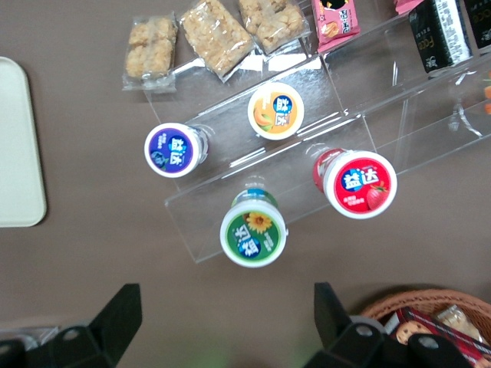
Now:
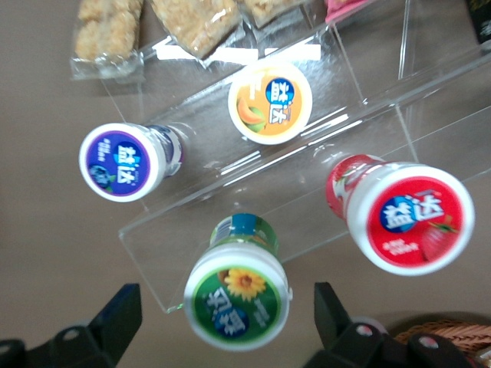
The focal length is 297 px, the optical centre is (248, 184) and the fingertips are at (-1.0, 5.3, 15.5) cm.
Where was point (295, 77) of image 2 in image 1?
[293, 95]
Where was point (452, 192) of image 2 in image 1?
[383, 167]
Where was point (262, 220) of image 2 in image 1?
[268, 193]
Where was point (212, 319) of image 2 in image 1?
[237, 245]
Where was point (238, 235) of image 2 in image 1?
[253, 198]
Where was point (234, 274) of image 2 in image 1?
[252, 216]
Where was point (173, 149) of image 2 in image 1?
[203, 143]
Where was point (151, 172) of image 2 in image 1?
[193, 157]
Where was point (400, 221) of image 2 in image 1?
[353, 184]
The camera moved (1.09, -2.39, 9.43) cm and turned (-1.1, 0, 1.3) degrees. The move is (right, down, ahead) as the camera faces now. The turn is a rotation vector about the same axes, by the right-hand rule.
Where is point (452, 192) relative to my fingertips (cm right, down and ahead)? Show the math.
In image 1: (383, 167)
Lens distortion: small
Corrected for the turn = (383, 167) rotated by (1.1, 0, -1.3) degrees = (383, 158)
Parallax in x = 383 - 452 = -69 px
Pixels from centre = 383 - 248 = 135 px
Depth = (focal length * move right - pixels from centre * move ahead) / parallax = (297 * 1.09 - 135 * 9.43) / (-69) = (323.73 - 1273.05) / (-69) = -949.32 / (-69) = 13.8 cm
Right of the camera = (x - centre x) * depth / focal length = (452 - 248) * 13.8 / 297 = 9.5 cm
Down from the camera = (y - centre y) * depth / focal length = (192 - 184) * 13.8 / 297 = 0.4 cm
From the fingertips = (right, down, depth) - fingertips = (9.5, 0.4, 13.8) - (-1.0, 5.3, 15.5) = (10.5, -4.9, -1.7) cm
Between the fingers? no
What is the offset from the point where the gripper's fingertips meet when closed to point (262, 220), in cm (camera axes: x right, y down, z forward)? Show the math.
In image 1: (268, 193)
Lens distortion: small
Corrected for the turn = (268, 193) rotated by (1.1, 0, -1.3) degrees = (268, 187)
Parallax in y = 187 - 220 = -33 px
Pixels from centre = 187 - 184 = 3 px
Depth = (focal length * move down - pixels from centre * move ahead) / parallax = (297 * (-2.39) - 3 * 9.43) / (-33) = (-709.83 - 28.29) / (-33) = -738.12 / (-33) = 22.4 cm
Right of the camera = (x - centre x) * depth / focal length = (262 - 248) * 22.4 / 297 = 1.1 cm
Down from the camera = (y - centre y) * depth / focal length = (220 - 184) * 22.4 / 297 = 2.7 cm
From the fingertips = (right, down, depth) - fingertips = (1.1, 2.7, 22.4) - (-1.0, 5.3, 15.5) = (2.1, -2.6, 6.9) cm
Between the fingers? no
